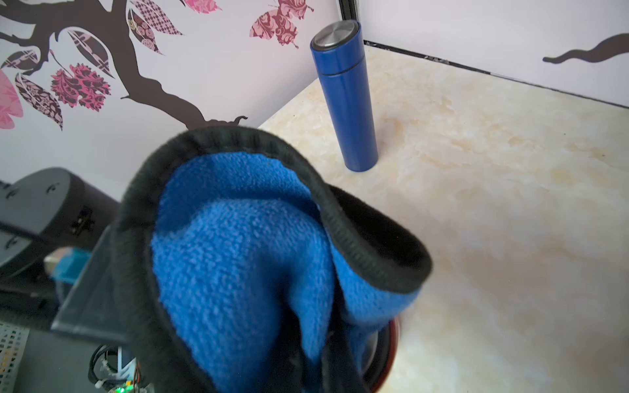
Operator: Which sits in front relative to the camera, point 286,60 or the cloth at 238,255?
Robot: cloth at 238,255
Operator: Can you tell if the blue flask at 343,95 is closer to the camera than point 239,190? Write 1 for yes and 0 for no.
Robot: 0
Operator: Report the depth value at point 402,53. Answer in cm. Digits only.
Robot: 56.9
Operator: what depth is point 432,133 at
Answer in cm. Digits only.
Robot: 42.9
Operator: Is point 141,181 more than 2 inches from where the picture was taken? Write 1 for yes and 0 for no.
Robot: 1
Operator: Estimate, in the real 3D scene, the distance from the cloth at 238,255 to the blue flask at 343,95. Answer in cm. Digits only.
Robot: 27.3
